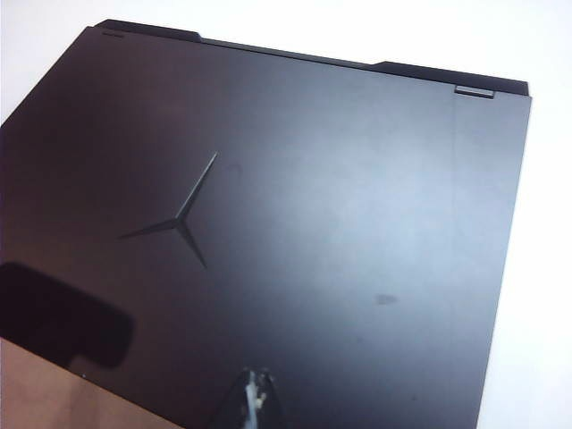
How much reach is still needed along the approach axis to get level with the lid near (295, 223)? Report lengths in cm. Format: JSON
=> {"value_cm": 13.5}
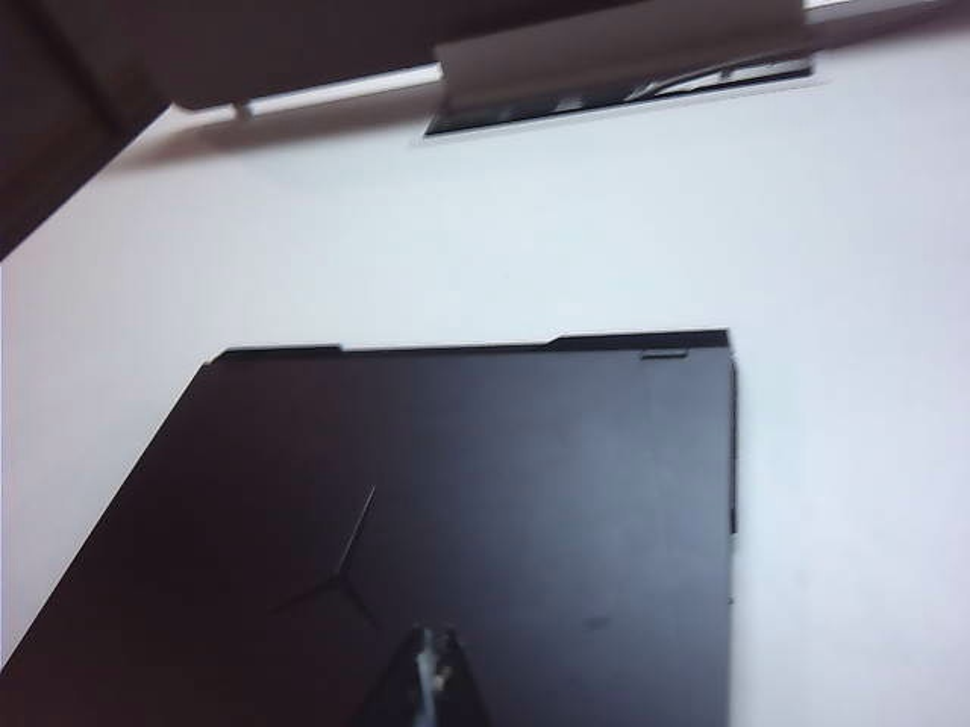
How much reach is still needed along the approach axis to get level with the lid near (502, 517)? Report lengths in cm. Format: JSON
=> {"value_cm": 18.4}
